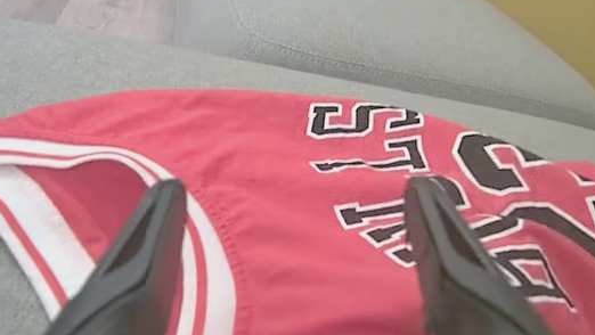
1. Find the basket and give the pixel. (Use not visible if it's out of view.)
not visible
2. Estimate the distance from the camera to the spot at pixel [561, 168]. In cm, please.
27.3 cm
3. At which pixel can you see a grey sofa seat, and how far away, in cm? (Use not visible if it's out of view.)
[336, 1], 69.2 cm
